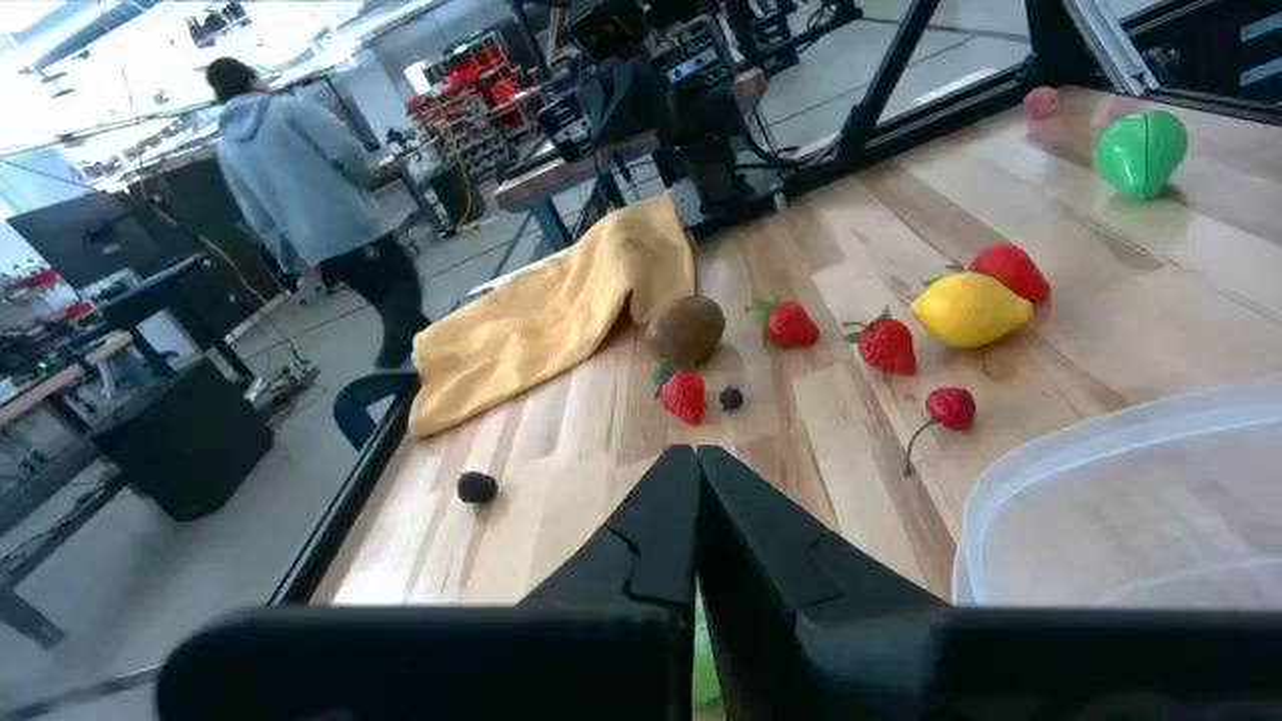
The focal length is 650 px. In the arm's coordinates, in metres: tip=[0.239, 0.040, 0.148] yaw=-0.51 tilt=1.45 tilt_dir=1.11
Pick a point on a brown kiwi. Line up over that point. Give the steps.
Brown kiwi: at (684, 331)
Where the gripper would land: below the image
Error right in the image ≈ -0.039 m
Error up in the image ≈ 0.355 m
Image right, in the arm's axes = (cos(yaw), sin(yaw)) = (cos(-0.51), sin(-0.51)) = (0.873, -0.488)
Image up, in the arm's axes = (-sin(yaw), cos(yaw)) = (0.488, 0.873)
Move = error right · image right + error up · image up = -0.039 · (0.873, -0.488) + 0.355 · (0.488, 0.873) = (0.139, 0.329) m
Goal = tip + move = (0.239, 0.040) + (0.139, 0.329) = (0.378, 0.369) m
Length of the move = √(0.139² + 0.329²) = 0.357 m
Lined up before the move (within 0.02 m)? 0.357 ≥ 0.02, so no
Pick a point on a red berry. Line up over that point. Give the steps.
Red berry: at (684, 387)
Where the gripper would land: below the image
Error right in the image ≈ -0.047 m
Error up in the image ≈ 0.289 m
Image right, in the arm's axes = (cos(yaw), sin(yaw)) = (cos(-0.51), sin(-0.51)) = (0.873, -0.488)
Image up, in the arm's axes = (-sin(yaw), cos(yaw)) = (0.488, 0.873)
Move = error right · image right + error up · image up = -0.047 · (0.873, -0.488) + 0.289 · (0.488, 0.873) = (0.100, 0.275) m
Goal = tip + move = (0.239, 0.040) + (0.100, 0.275) = (0.339, 0.315) m
Length of the move = √(0.100² + 0.275²) = 0.293 m
Lined up before the move (within 0.02 m)? 0.293 ≥ 0.02, so no
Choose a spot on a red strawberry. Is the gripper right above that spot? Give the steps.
Red strawberry: at (1004, 261)
Where the gripper would land: below the image
Error right in the image ≈ 0.162 m
Error up in the image ≈ 0.282 m
Image right, in the arm's axes = (cos(yaw), sin(yaw)) = (cos(-0.51), sin(-0.51)) = (0.873, -0.488)
Image up, in the arm's axes = (-sin(yaw), cos(yaw)) = (0.488, 0.873)
Move = error right · image right + error up · image up = 0.162 · (0.873, -0.488) + 0.282 · (0.488, 0.873) = (0.279, 0.167) m
Goal = tip + move = (0.239, 0.040) + (0.279, 0.167) = (0.518, 0.207) m
Length of the move = √(0.279² + 0.167²) = 0.325 m
Lined up (within 0.02 m)? 0.325 ≥ 0.02, so no
